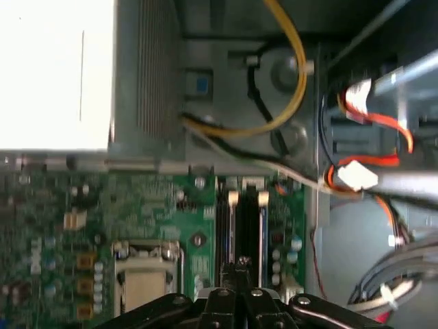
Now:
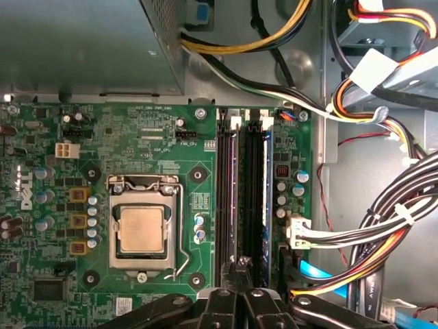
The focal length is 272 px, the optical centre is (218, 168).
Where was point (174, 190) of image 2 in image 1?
[176, 255]
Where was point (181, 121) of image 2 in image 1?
[181, 192]
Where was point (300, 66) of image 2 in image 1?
[294, 134]
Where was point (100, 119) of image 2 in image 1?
[105, 188]
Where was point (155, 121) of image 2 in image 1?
[157, 190]
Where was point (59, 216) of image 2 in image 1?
[67, 279]
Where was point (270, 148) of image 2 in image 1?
[265, 223]
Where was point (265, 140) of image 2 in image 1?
[261, 213]
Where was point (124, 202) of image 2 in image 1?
[128, 267]
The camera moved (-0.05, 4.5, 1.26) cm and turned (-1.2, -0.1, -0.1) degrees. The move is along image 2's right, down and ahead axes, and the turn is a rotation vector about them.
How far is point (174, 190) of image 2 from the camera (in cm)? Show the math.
In image 1: (176, 255)
Lens distortion: small
Without the rotation = (176, 255) rotated by (1.2, 0.1, 0.1) degrees = (177, 249)
Parallax in y = 249 − 190 = 59 px
Pixels from centre = 249 − 168 = 81 px
Depth = (focal length × move down − pixels from centre × move ahead) / parallax = (272 × 4.5 − 81 × 1.26) / 59 = (1224 − 102.06) / 59 = 1121.94 / 59 = 19.0 cm
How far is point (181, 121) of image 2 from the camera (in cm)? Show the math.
In image 1: (181, 192)
Lens distortion: small
Without the rotation = (181, 192) rotated by (1.2, 0.1, 0.1) degrees = (182, 186)
Parallax in y = 186 − 121 = 65 px
Pixels from centre = 186 − 168 = 18 px
Depth = (focal length × move down − pixels from centre × move ahead) / parallax = (272 × 4.5 − 18 × 1.26) / 65 = (1224 − 22.68) / 65 = 1201.32 / 65 = 18.5 cm
